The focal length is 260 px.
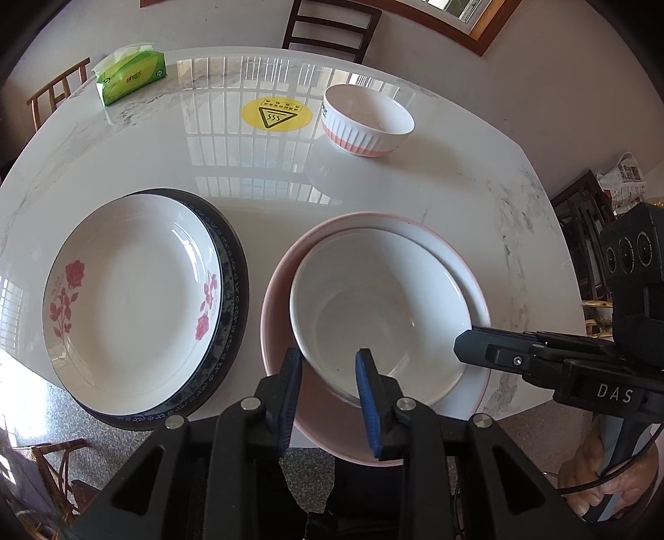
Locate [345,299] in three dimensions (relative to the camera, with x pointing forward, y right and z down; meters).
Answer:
(0.165, 0.012, 0.008)

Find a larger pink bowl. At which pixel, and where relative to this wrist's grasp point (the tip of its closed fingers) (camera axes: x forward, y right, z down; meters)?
(273,315), offset (-0.008, -0.026, -0.021)

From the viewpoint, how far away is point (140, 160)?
0.205 meters

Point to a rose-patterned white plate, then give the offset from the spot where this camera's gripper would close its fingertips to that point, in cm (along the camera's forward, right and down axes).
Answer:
(128, 290), offset (2.4, -15.6, -3.2)

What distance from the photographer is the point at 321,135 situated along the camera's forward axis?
277mm

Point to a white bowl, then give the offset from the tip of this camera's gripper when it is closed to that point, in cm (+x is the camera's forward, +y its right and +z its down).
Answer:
(373, 307), offset (4.1, 3.2, -2.1)

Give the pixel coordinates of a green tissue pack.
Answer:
(128, 74)

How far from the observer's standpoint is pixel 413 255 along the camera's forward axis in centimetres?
15.9

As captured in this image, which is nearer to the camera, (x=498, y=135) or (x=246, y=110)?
(x=246, y=110)

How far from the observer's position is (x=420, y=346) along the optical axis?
0.163 m

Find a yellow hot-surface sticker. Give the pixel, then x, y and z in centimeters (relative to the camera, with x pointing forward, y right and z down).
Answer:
(275, 114), at (27.5, -6.8, -22.9)

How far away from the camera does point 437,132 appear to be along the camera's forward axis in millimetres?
365

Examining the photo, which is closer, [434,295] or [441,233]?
[434,295]

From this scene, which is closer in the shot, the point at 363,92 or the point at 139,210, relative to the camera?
the point at 139,210

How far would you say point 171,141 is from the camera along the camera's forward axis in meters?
0.223

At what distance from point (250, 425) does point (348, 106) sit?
1.097ft

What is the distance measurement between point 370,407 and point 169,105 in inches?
16.71

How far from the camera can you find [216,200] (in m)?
0.211

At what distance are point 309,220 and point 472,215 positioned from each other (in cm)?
23.1

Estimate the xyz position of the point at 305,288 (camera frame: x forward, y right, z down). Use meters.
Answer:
(0.136, -0.012, 0.001)

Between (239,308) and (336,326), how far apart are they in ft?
0.213

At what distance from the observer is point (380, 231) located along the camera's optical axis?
5.98 inches

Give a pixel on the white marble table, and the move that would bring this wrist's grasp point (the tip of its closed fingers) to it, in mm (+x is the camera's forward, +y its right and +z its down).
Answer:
[373,187], offset (135, 52, -146)
